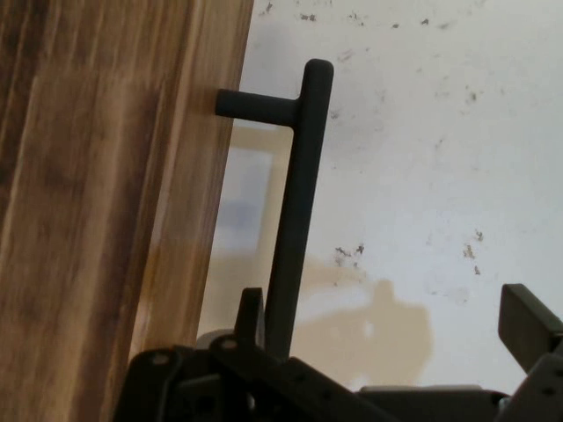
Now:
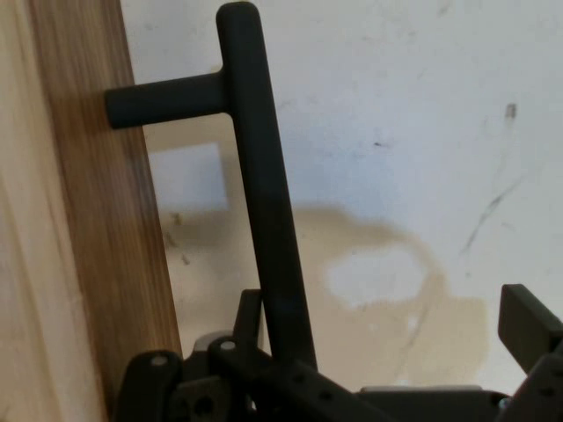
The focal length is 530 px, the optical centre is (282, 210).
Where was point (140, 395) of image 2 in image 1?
on the gripper
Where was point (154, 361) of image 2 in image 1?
on the gripper
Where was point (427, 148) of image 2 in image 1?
out of view
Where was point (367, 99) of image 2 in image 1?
out of view
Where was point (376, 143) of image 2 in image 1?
out of view
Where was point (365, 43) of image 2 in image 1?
out of view
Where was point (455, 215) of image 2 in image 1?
out of view
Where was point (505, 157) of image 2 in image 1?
out of view
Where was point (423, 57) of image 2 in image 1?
out of view
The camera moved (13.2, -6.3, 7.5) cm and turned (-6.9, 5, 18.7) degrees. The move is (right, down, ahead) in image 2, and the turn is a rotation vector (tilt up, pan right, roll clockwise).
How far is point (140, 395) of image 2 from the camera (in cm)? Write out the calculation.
Match in image 1: it moves with the camera, so can't triangulate
Depth by eye ≈ 10.6 cm
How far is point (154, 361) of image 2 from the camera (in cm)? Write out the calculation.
Match in image 1: it moves with the camera, so can't triangulate
Depth by eye ≈ 11.9 cm
